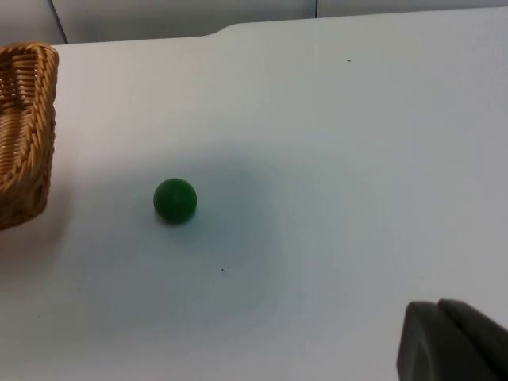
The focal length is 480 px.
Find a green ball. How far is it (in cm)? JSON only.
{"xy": [175, 198], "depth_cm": 47.0}
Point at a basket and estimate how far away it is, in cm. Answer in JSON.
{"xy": [28, 65], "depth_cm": 48.4}
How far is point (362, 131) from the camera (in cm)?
57.8
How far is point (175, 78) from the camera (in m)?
0.668
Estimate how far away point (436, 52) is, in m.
0.685
